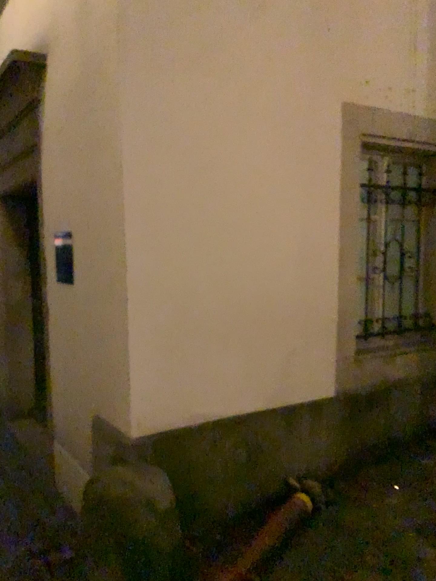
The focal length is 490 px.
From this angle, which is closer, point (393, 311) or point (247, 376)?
point (247, 376)

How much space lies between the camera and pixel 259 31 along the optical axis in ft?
7.34

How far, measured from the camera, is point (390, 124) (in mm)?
2727

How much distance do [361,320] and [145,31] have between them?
2030 mm

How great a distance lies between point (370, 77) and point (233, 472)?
215 centimetres

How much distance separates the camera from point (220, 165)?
7.23ft

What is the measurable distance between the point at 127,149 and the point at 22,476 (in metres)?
2.35

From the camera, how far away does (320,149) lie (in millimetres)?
2486

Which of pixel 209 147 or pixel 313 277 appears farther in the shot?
pixel 313 277

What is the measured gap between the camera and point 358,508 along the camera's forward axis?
2395 mm

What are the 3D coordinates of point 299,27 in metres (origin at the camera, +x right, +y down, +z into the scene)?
(0.40, -1.23, 2.35)

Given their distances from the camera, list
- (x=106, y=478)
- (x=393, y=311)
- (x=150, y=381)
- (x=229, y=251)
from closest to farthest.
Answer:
(x=106, y=478) < (x=150, y=381) < (x=229, y=251) < (x=393, y=311)

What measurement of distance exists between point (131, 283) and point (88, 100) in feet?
3.01

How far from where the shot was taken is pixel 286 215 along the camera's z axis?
2.41 m

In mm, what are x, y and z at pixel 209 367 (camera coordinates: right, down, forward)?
(-38, 388, 2268)

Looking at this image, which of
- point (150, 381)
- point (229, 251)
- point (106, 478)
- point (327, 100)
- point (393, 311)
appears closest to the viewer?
point (106, 478)

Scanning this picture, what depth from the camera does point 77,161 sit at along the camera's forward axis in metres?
2.45

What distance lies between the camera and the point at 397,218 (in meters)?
3.11

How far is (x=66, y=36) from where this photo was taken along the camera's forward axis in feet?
8.14

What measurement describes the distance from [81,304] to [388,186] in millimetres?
1985

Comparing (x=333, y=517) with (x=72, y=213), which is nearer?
(x=333, y=517)

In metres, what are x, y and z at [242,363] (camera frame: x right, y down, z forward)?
(0.12, 0.38, 2.36)

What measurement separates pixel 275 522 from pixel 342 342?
103 centimetres
